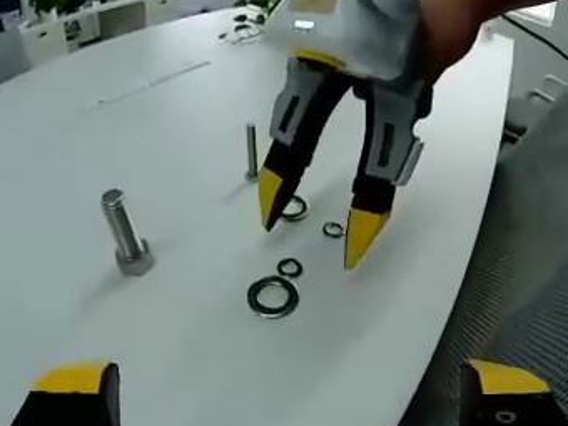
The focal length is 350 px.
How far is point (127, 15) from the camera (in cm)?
261.8
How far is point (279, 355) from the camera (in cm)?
21.2
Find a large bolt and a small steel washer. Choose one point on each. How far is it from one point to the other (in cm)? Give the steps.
Large bolt: pixel (132, 249), depth ≈ 25.0 cm
Small steel washer: pixel (263, 283), depth ≈ 25.6 cm
Gap in the image plane ≈ 10.1 cm
Depth gap = 25.6 − 25.0 = 0.6 cm
Straight-line distance = √(gap in the image plane² + depth gap²) = √(10.1² + 0.6²) = 10.1 cm
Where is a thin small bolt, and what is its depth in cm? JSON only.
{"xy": [251, 131], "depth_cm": 32.7}
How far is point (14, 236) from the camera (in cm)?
28.7
